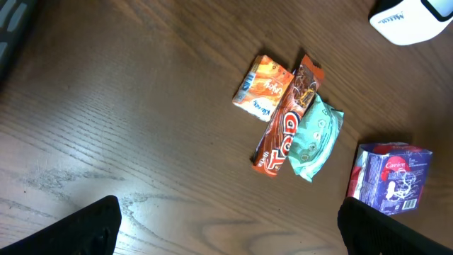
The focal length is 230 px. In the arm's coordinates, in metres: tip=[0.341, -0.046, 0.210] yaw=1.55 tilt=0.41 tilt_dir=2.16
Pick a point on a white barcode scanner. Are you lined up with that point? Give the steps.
White barcode scanner: at (409, 20)
Where the gripper would land: (169, 118)
Offset right in the image: about 0.317 m
Offset up in the image: about 0.131 m
Image right, in the arm's axes = (cos(yaw), sin(yaw)) = (cos(1.55), sin(1.55)) = (0.021, 1.000)
Image up, in the arm's axes = (-sin(yaw), cos(yaw)) = (-1.000, 0.021)
Move = offset right * image right + offset up * image up = 0.317 * (0.021, 1.000) + 0.131 * (-1.000, 0.021) = (-0.124, 0.320) m
New position = tip + move = (0.341, -0.046) + (-0.124, 0.320) = (0.217, 0.274) m
Length of the move = sqrt((-0.124)^2 + 0.320^2) = 0.343 m
Lined up (within 0.02 m)? 0.343 >= 0.02, so no
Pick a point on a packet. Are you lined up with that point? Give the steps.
Packet: at (272, 149)
Where the gripper would land: (169, 118)
Offset right in the image: about 0.141 m
Offset up in the image: about -0.048 m
Image right, in the arm's axes = (cos(yaw), sin(yaw)) = (cos(1.55), sin(1.55)) = (0.021, 1.000)
Image up, in the arm's axes = (-sin(yaw), cos(yaw)) = (-1.000, 0.021)
Move = offset right * image right + offset up * image up = 0.141 * (0.021, 1.000) + (-0.048) * (-1.000, 0.021) = (0.051, 0.140) m
New position = tip + move = (0.341, -0.046) + (0.051, 0.140) = (0.392, 0.094) m
Length of the move = sqrt(0.051^2 + 0.140^2) = 0.149 m
Lined up (within 0.02 m)? 0.149 >= 0.02, so no
